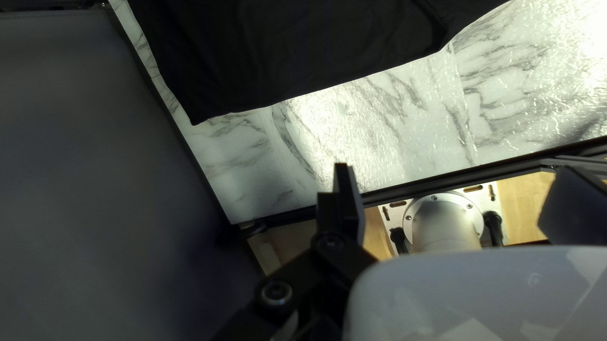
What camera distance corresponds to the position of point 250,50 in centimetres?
52.2

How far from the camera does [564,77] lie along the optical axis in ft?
1.448

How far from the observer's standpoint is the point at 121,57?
0.573 metres

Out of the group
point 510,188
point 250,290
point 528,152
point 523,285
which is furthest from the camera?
point 250,290

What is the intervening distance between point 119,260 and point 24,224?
0.128 meters

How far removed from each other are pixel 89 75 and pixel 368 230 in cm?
52.1

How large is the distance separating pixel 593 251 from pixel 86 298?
20.29 inches

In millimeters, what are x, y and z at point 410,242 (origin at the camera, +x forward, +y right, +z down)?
(615, 189, 115)

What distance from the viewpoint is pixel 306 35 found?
49.4 cm

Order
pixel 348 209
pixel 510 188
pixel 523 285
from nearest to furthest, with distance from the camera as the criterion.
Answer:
pixel 523 285
pixel 348 209
pixel 510 188

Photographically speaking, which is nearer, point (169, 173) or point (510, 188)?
point (510, 188)

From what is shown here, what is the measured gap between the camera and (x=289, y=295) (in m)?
0.091

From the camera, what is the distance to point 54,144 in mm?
446

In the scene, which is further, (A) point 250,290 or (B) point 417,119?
(A) point 250,290

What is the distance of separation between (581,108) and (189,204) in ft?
2.055

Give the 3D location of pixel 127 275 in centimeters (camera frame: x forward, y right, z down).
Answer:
(49.4, -25.6, 14.0)

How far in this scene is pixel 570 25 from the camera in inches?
16.36

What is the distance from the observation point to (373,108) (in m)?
0.520

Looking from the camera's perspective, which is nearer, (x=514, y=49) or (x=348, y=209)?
(x=348, y=209)

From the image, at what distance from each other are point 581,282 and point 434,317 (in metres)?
0.032

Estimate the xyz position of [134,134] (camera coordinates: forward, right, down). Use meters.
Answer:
(0.565, -0.282, -0.074)

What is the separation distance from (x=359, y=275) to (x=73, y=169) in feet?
1.631

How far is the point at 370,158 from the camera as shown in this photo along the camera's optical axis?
55.8cm
